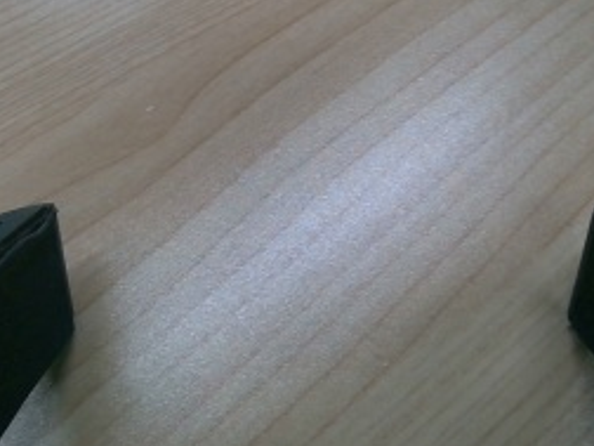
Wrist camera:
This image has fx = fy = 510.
the point at column 406, row 374 distance from lens = 4 inches
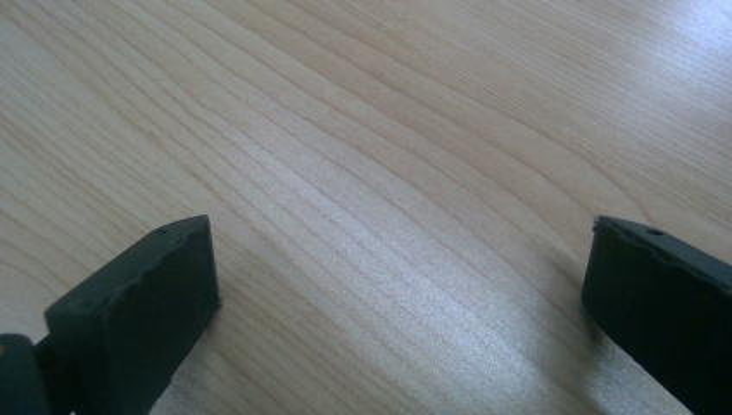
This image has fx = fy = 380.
the point at column 480, row 223 distance from lens = 4 inches
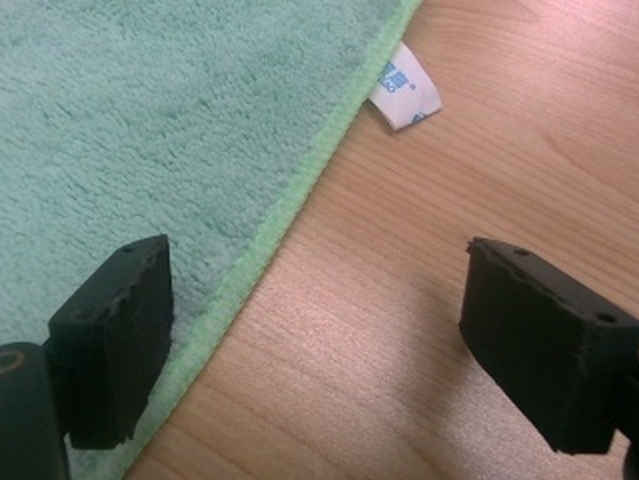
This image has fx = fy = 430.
the point at column 538, row 47 distance from lens = 6 inches
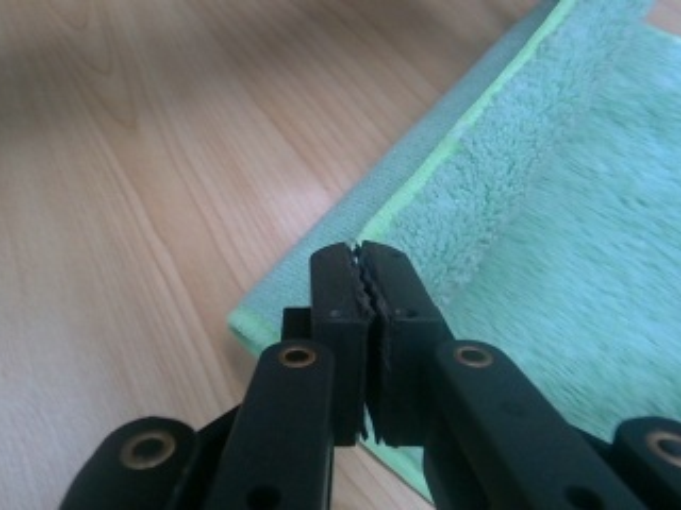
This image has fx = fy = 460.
the point at column 639, row 319 distance from lens = 7 inches
